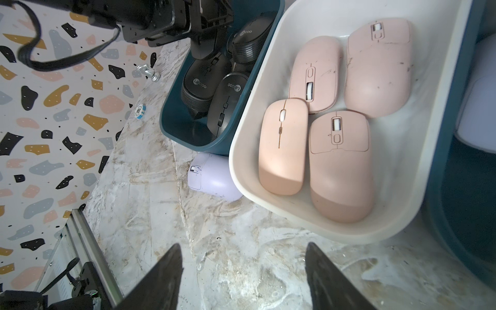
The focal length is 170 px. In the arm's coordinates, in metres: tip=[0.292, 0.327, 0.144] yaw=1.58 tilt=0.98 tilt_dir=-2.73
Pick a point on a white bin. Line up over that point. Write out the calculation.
White bin: pixel (405, 132)
Going straight down, the gripper lands at: (301, 244)
Error right in the image ≈ 0.115 m
Error up in the image ≈ 0.095 m
Image right, in the arm's axes = (cos(yaw), sin(yaw)) = (cos(1.58), sin(1.58)) = (-0.009, 1.000)
Image up, in the arm's axes = (-sin(yaw), cos(yaw)) = (-1.000, -0.009)
Move = error right × image right + error up × image up = 0.115 × (-0.009, 1.000) + 0.095 × (-1.000, -0.009) = (-0.096, 0.114) m
Goal = tip + move = (0.292, 0.327) + (-0.096, 0.114) = (0.196, 0.441) m
Distance to move = √((-0.096)² + 0.114²) = 0.149 m
Lined up already (within 0.02 m)? 0.149 ≥ 0.02, so no
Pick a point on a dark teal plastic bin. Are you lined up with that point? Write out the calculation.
Dark teal plastic bin: pixel (188, 131)
Going straight down, the gripper lands at: (301, 244)
Error right in the image ≈ -0.182 m
Error up in the image ≈ 0.177 m
Image right, in the arm's axes = (cos(yaw), sin(yaw)) = (cos(1.58), sin(1.58)) = (-0.009, 1.000)
Image up, in the arm's axes = (-sin(yaw), cos(yaw)) = (-1.000, -0.009)
Move = error right × image right + error up × image up = -0.182 × (-0.009, 1.000) + 0.177 × (-1.000, -0.009) = (-0.175, -0.184) m
Goal = tip + move = (0.292, 0.327) + (-0.175, -0.184) = (0.117, 0.143) m
Distance to move = √((-0.175)² + (-0.184)²) = 0.254 m
Lined up (within 0.02 m)? 0.254 ≥ 0.02, so no
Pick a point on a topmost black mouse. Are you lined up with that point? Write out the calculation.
Topmost black mouse: pixel (248, 41)
Going straight down, the gripper lands at: (301, 244)
Error right in the image ≈ -0.023 m
Error up in the image ≈ 0.236 m
Image right, in the arm's axes = (cos(yaw), sin(yaw)) = (cos(1.58), sin(1.58)) = (-0.009, 1.000)
Image up, in the arm's axes = (-sin(yaw), cos(yaw)) = (-1.000, -0.009)
Move = error right × image right + error up × image up = -0.023 × (-0.009, 1.000) + 0.236 × (-1.000, -0.009) = (-0.236, -0.025) m
Goal = tip + move = (0.292, 0.327) + (-0.236, -0.025) = (0.056, 0.302) m
Distance to move = √((-0.236)² + (-0.025)²) = 0.237 m
Lined up (within 0.02 m)? 0.237 ≥ 0.02, so no
